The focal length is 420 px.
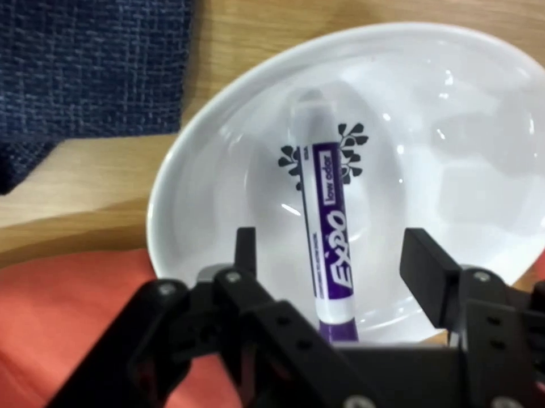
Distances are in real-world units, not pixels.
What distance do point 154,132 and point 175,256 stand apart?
0.05 m

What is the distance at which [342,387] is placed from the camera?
0.07 metres

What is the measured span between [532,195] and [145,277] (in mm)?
165

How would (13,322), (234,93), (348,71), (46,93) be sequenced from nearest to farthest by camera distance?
(234,93) < (46,93) < (348,71) < (13,322)

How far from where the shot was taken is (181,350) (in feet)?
0.37

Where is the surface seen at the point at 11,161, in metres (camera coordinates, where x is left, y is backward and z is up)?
(0.115, -0.178, 0.019)

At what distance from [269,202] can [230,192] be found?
23 millimetres

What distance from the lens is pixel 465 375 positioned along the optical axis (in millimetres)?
82

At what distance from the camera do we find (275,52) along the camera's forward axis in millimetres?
172

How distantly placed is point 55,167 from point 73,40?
69 mm

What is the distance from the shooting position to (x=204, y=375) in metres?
0.23

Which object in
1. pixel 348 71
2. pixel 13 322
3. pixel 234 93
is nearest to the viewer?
pixel 234 93

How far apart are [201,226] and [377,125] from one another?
92 mm

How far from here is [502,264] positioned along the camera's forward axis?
176 mm

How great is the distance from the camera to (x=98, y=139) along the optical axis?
0.606 ft

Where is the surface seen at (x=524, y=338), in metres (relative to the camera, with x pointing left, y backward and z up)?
(-0.055, -0.093, -0.029)

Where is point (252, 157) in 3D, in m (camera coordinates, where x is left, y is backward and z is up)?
(0.009, -0.191, 0.021)

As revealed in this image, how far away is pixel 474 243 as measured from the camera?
184 millimetres

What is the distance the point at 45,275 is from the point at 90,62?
10.8cm

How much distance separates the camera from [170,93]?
15.9 centimetres

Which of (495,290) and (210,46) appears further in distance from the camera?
(210,46)

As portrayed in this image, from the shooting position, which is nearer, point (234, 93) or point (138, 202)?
point (234, 93)

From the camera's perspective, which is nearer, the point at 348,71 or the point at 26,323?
the point at 348,71
